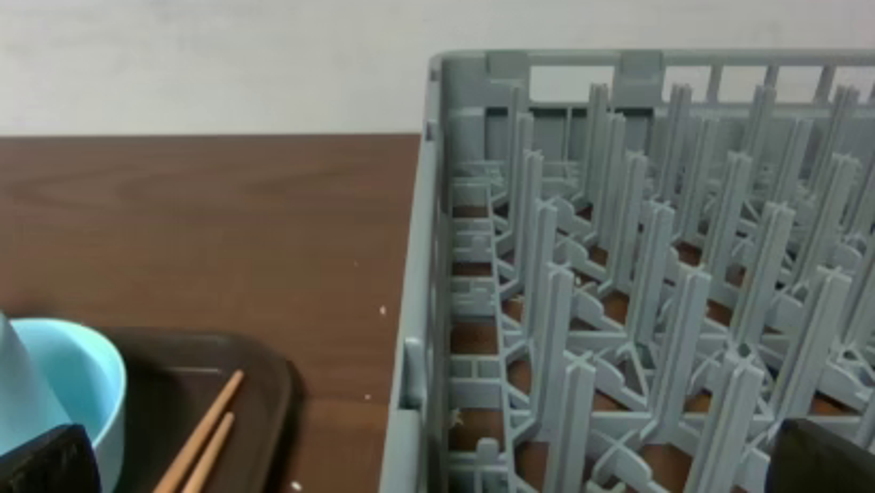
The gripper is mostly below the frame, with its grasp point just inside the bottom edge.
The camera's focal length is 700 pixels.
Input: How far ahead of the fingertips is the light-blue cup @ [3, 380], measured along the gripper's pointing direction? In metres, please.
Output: 0.130 m.
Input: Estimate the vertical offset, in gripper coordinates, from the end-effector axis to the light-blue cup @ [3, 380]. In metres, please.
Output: Down by 0.081 m.
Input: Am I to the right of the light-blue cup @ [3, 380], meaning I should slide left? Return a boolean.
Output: true
